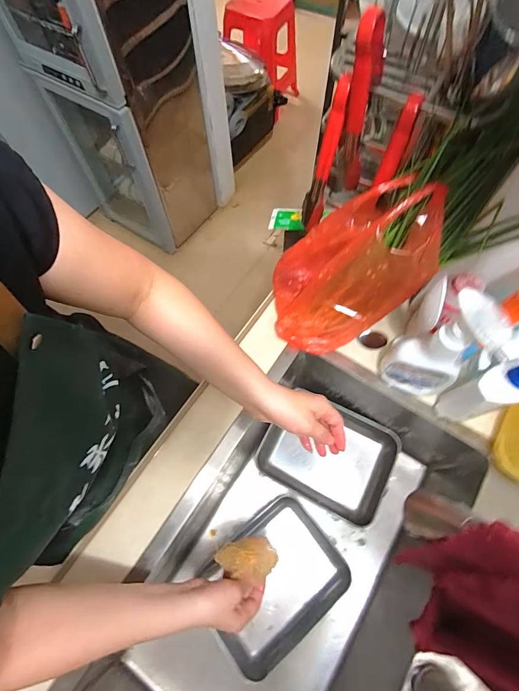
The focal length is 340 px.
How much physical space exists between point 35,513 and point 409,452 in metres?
0.683

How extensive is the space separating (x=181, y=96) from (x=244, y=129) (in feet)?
1.102

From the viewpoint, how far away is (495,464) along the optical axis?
1.704 ft

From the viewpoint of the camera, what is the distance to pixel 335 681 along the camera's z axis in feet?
1.916

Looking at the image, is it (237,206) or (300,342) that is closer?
(300,342)

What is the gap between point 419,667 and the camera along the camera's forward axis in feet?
1.456

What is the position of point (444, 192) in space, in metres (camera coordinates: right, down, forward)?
(0.234, -0.194, 0.424)

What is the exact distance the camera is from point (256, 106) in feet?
5.607

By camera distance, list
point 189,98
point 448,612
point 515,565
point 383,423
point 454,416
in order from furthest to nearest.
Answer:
1. point 189,98
2. point 383,423
3. point 454,416
4. point 448,612
5. point 515,565

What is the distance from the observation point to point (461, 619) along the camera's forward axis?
0.281m

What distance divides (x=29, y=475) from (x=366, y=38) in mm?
518

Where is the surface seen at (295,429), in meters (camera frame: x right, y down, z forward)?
(0.045, 0.103, 0.411)

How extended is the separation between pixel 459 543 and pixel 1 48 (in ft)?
5.645

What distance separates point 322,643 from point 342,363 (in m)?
0.518

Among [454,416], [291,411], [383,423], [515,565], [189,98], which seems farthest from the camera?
[189,98]

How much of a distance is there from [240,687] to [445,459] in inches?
21.27

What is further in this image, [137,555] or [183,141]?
[183,141]

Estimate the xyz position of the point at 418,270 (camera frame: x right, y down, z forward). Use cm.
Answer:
(21.4, -10.2, 45.2)

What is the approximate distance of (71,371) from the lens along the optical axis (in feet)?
0.956

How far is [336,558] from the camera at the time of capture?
626 mm

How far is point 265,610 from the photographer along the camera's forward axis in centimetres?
66.0

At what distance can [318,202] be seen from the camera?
548 millimetres

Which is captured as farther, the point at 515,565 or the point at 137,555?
the point at 137,555
